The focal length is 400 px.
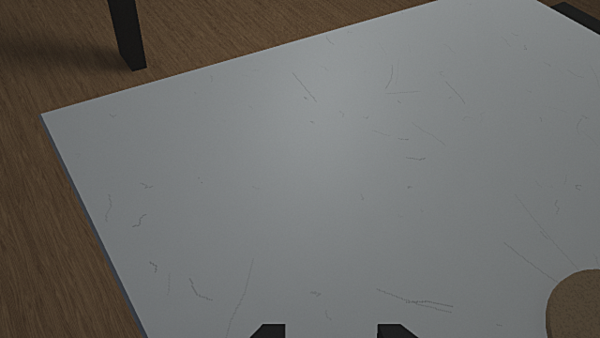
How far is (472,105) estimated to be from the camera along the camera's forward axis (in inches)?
12.71

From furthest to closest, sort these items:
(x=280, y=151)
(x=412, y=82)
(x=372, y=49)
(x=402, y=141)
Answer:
(x=372, y=49)
(x=412, y=82)
(x=402, y=141)
(x=280, y=151)

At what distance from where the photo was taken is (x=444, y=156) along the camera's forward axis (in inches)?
11.02

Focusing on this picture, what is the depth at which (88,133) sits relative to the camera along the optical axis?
0.811ft

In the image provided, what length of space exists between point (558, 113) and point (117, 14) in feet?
4.737

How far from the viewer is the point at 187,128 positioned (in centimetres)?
26.2

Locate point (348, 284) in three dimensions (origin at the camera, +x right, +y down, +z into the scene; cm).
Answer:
(2.5, 6.0, 20.7)

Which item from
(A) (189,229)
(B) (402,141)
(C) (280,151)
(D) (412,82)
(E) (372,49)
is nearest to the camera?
(A) (189,229)

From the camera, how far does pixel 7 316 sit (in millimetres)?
930

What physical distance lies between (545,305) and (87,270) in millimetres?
1076

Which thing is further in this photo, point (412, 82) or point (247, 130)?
point (412, 82)

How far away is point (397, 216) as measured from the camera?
240mm

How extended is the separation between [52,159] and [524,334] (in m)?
1.363

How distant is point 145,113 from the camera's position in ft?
0.871

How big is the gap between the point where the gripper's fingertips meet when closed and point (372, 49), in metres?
0.291

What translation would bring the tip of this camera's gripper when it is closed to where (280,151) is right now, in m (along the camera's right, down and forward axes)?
(-0.022, -0.060, 0.144)

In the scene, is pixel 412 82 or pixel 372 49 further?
pixel 372 49

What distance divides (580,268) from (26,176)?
136.3 centimetres

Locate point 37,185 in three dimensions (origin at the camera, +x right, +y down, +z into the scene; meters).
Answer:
(-0.773, 0.048, 1.166)

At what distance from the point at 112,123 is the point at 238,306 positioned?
5.77 inches

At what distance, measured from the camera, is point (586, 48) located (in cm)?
41.6

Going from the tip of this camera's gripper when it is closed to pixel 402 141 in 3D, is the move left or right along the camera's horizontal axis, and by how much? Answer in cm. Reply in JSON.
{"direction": "right", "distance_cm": 6.4}

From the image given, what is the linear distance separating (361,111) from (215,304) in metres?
0.176

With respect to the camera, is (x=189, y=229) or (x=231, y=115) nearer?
(x=189, y=229)

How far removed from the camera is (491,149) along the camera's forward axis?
291 millimetres

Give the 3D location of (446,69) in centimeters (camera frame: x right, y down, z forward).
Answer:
(13.1, -8.9, 35.3)
